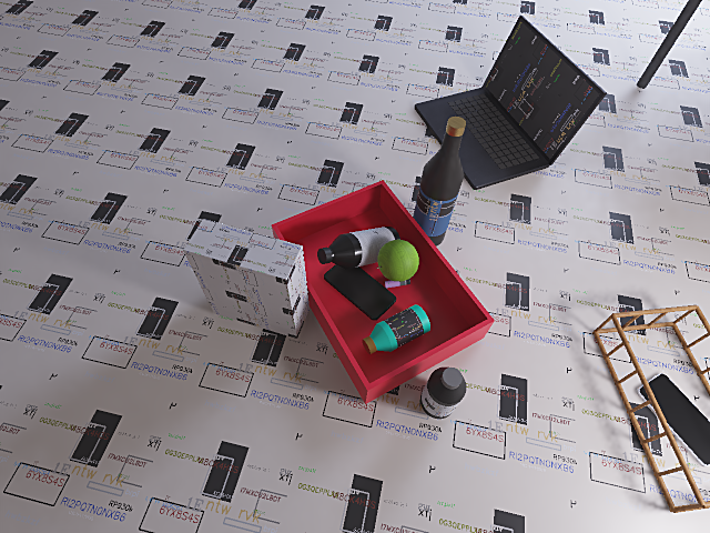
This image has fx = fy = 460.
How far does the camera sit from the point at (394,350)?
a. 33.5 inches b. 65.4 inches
a
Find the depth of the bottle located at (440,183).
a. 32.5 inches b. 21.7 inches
a
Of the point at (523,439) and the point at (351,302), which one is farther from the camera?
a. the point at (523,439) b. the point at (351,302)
b
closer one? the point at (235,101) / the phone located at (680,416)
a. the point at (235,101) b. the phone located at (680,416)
b
